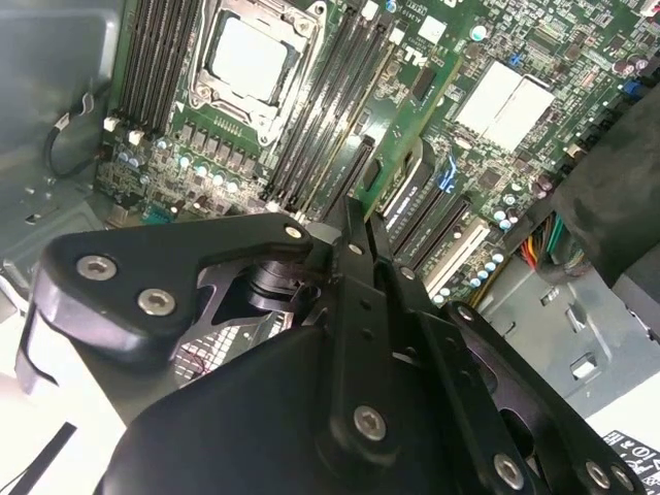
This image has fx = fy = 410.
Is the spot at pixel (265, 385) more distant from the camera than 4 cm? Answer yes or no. yes
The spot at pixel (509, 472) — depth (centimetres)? about 6.6 cm
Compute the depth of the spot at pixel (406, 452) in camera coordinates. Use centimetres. about 7.0 cm
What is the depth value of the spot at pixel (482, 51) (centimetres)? about 24.7 cm
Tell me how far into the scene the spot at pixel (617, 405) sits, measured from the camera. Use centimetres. about 18.4 cm
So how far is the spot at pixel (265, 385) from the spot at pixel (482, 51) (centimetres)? about 24.9 cm
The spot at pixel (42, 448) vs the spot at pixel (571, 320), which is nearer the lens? the spot at pixel (571, 320)
